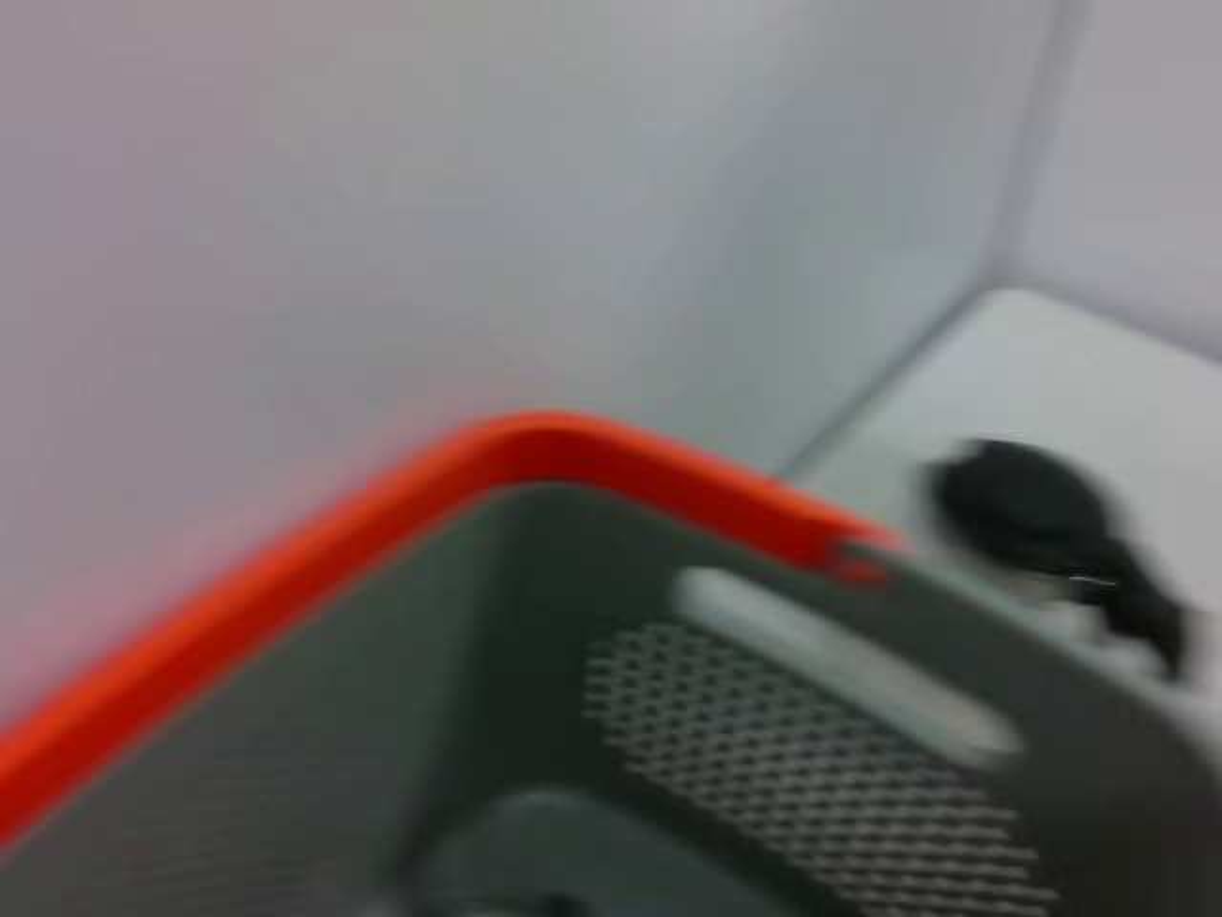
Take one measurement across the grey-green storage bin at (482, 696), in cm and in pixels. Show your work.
Real size ≈ 26.3 cm
Edges: (102, 665), (1102, 665)
Apparent size = 1102 - 102 = 1000 px
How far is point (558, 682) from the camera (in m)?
0.448
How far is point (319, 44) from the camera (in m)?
0.281
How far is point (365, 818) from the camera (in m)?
0.416
